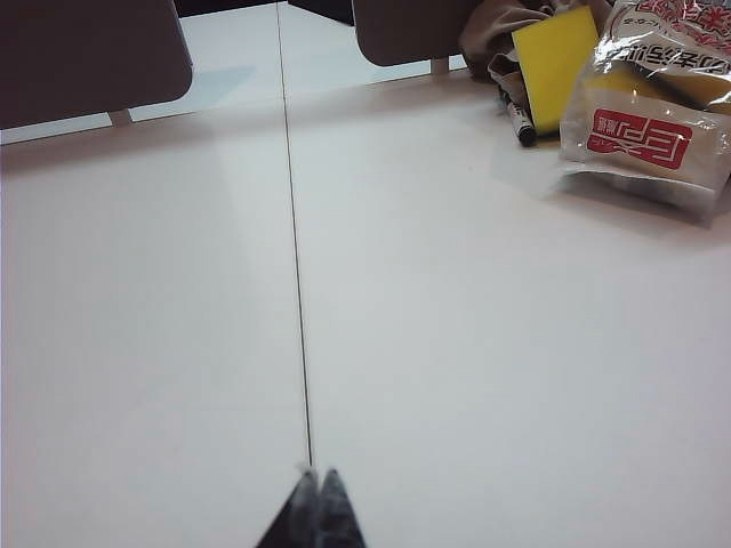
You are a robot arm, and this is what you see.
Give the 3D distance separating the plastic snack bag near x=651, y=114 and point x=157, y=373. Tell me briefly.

About 347 millimeters, straight-line.

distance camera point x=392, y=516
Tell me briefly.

Depth: 210 millimeters.

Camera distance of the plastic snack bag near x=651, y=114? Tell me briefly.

It's 342 millimeters away.

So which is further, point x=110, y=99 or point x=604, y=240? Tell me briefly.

Point x=110, y=99, by depth.

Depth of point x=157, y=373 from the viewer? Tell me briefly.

Maybe 291 millimeters.

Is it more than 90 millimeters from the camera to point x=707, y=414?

yes

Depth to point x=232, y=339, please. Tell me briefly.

Roughly 307 millimeters from the viewpoint.

